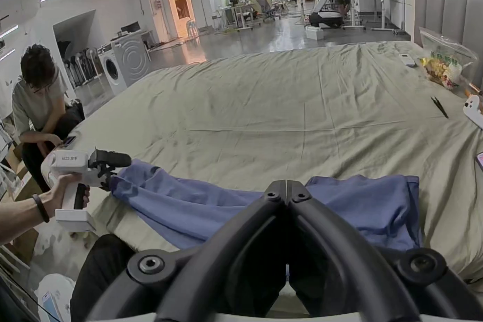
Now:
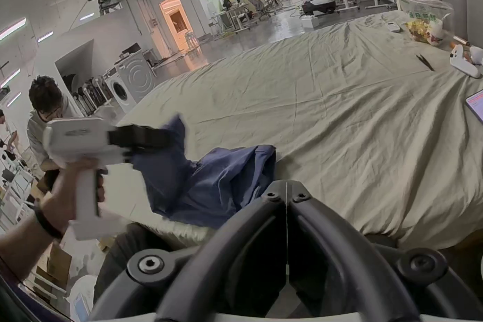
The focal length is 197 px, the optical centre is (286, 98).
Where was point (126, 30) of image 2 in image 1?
[129, 7]
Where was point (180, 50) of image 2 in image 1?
[179, 37]
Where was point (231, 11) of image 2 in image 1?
[236, 8]
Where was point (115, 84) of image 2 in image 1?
[107, 61]
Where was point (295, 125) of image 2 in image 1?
[303, 158]
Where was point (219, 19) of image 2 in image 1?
[223, 13]
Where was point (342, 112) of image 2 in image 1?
[355, 151]
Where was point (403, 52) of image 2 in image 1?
[418, 92]
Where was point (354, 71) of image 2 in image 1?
[368, 105]
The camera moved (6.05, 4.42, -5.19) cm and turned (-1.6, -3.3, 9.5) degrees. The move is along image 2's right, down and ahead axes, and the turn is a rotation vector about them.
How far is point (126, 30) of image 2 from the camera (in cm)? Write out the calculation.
In image 1: (129, 7)
Lens distortion: too large to triangulate
Depth by eye ≈ 558.3 cm
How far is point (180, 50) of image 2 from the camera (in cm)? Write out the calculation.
In image 1: (179, 37)
Lens distortion: too large to triangulate
Depth by eye ≈ 664.1 cm
